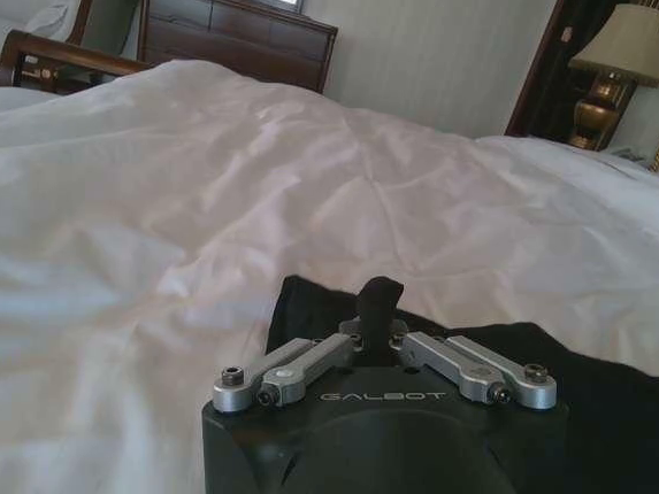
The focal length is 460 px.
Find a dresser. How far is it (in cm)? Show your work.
Pixel: (269, 45)
Edges: (142, 17), (329, 61)
Span in the image = √((329 − 142)² + (61 − 17)²) = 192 px
Actual span ≈ 113.0 cm
Depth = focal length × actual span ÷ span in the image = 460 × 113.0 ÷ 192 = 270.7 cm
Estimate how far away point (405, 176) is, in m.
0.780
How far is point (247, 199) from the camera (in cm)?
50.4
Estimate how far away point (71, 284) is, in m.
0.294
